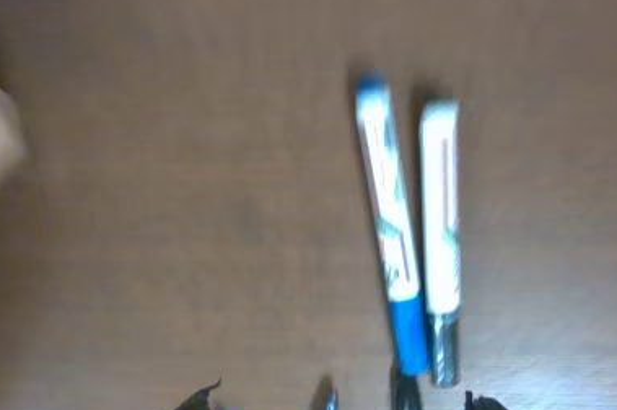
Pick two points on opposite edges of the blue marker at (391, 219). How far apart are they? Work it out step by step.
True size: about 14.8 cm
Edges: (368, 77), (417, 375)
Apparent size = sqrt((417 - 368)^2 + (375 - 77)^2) = 302 px
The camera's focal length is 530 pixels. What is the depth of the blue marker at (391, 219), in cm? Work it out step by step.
Distance = focal length * true size / apparent size = 530 * 14.8 / 302 = 26.0 cm
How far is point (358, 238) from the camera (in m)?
0.264
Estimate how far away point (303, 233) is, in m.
0.263
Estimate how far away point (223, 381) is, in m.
0.271
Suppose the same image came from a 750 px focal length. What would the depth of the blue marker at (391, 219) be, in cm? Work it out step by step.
Distance = focal length * true size / apparent size = 750 * 14.8 / 302 = 36.8 cm
